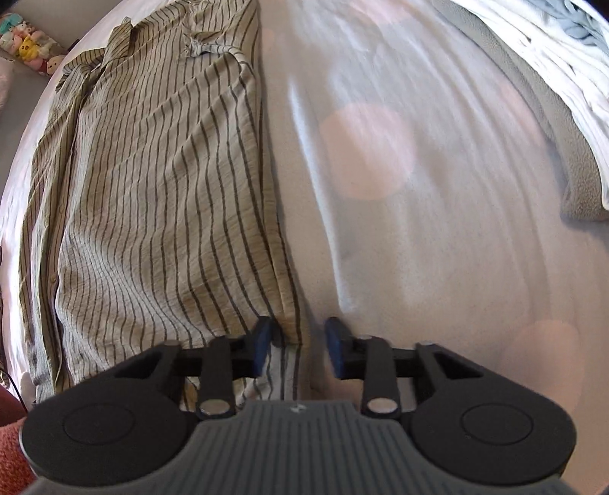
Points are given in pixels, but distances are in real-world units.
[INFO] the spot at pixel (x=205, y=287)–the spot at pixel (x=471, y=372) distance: 14.3 centimeters.
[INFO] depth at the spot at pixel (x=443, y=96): 13.1 centimeters.
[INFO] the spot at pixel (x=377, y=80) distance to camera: 14.6 centimeters.
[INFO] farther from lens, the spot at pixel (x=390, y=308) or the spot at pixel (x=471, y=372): The spot at pixel (x=390, y=308).
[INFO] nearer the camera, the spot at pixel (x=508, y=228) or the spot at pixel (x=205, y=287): The spot at pixel (x=508, y=228).
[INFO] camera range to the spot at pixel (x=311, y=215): 14.5 centimeters.
